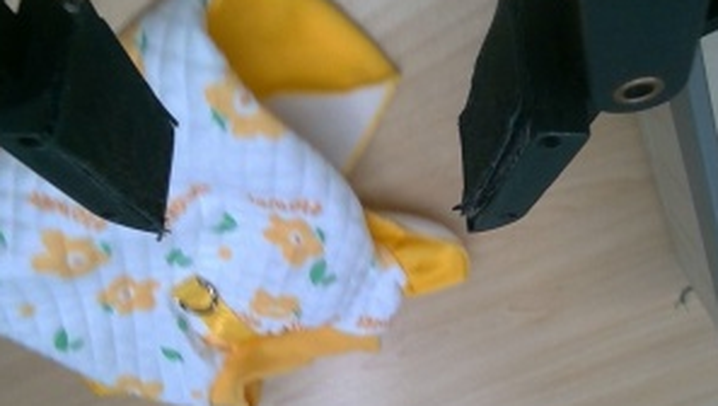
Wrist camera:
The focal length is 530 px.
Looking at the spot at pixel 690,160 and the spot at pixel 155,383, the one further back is the spot at pixel 155,383.
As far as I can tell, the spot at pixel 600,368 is 333 millimetres from the camera.
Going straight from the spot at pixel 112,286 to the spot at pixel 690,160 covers 244 millimetres.
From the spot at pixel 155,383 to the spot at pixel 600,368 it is 273 millimetres.
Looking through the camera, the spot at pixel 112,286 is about 255 millimetres away.
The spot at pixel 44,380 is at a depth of 332 millimetres.
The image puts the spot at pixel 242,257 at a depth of 242 millimetres.
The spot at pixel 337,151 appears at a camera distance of 236 millimetres.
